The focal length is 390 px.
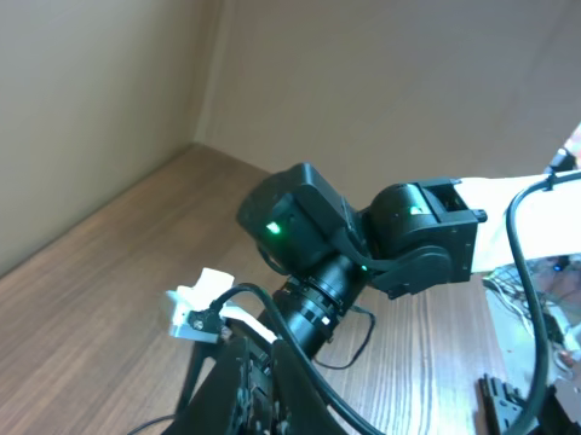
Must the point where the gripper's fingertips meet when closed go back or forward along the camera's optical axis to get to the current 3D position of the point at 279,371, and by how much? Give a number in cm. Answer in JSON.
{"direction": "back", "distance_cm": 1.9}

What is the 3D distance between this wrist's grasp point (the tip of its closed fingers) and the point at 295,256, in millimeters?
204

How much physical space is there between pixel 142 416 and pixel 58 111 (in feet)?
1.357

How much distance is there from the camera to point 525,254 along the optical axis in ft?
1.000

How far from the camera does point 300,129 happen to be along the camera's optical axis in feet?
3.184

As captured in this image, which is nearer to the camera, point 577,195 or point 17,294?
point 577,195

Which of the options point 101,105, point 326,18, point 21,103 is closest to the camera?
point 21,103

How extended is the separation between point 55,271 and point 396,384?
54.7cm

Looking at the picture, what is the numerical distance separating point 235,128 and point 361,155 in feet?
1.071

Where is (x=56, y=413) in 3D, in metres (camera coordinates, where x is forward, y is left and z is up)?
(0.414, 0.260, -0.219)

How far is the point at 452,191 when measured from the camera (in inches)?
12.25

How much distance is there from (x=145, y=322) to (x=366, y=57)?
0.692m

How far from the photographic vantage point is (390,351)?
0.664m

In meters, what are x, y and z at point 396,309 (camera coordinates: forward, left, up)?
(0.758, -0.199, -0.176)

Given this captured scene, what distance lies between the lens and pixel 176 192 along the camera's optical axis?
2.716ft

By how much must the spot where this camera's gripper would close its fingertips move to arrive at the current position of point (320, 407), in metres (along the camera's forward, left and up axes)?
(-0.033, -0.012, 0.004)

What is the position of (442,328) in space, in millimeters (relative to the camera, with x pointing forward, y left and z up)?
(760, -286, -210)

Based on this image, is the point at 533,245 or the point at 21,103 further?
the point at 21,103

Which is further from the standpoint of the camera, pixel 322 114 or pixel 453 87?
pixel 322 114

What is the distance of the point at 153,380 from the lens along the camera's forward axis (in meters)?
0.485

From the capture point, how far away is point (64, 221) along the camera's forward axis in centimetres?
63.0

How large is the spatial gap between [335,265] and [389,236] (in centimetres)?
4.6

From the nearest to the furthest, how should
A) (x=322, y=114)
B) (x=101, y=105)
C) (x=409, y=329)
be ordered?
1. (x=101, y=105)
2. (x=409, y=329)
3. (x=322, y=114)

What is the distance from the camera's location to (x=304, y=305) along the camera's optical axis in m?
0.304

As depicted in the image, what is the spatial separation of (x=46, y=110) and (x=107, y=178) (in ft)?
0.725

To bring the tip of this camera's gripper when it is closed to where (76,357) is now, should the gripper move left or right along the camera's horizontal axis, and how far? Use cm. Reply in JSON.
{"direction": "left", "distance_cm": 26.1}

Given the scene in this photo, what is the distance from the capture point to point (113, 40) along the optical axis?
570mm
